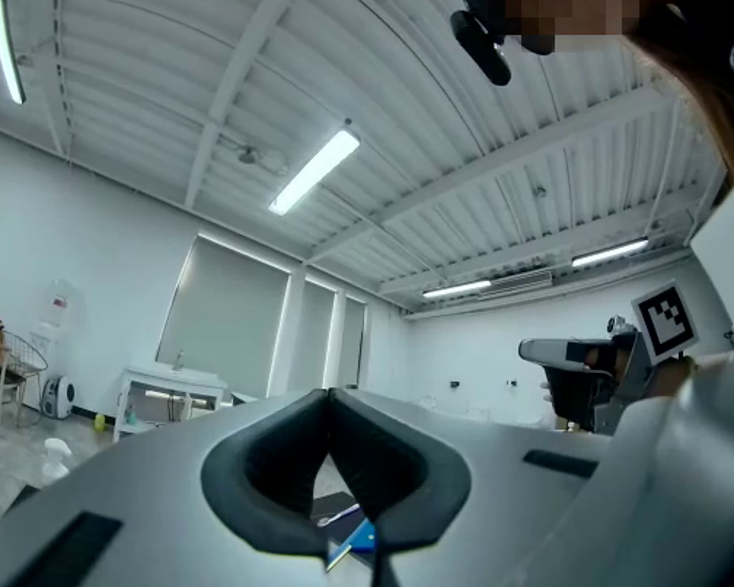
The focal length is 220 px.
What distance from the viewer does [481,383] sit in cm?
481.4

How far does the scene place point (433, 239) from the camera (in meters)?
3.526

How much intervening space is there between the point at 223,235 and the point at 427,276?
3943 millimetres

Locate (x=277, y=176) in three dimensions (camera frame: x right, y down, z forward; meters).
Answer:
(-1.058, -1.435, 2.326)

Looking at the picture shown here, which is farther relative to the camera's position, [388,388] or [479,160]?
[388,388]

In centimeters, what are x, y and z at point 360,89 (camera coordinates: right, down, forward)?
(1.2, -169.2, 142.9)

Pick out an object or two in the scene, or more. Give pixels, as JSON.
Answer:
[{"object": "squeegee", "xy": [360, 539]}]

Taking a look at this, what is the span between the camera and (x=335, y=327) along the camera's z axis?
15.139 feet

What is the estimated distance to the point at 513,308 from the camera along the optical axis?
4837 millimetres

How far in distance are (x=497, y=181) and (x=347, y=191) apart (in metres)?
1.820

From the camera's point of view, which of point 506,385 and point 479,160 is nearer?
point 479,160

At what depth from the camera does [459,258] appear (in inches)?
159.20

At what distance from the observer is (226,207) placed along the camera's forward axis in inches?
110.75

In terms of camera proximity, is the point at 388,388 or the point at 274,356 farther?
the point at 388,388

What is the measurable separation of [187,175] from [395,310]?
546.1 centimetres

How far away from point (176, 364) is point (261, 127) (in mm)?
3033

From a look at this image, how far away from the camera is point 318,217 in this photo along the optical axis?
10.172 feet

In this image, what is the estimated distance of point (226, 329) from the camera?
3.041 meters
